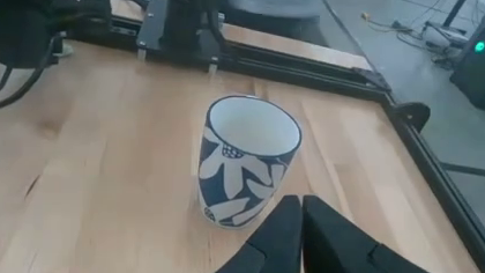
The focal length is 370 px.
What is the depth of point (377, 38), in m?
4.10
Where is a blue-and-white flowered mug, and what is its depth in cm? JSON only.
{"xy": [246, 161], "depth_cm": 30.2}
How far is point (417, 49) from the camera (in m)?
4.24
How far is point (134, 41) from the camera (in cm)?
56.2
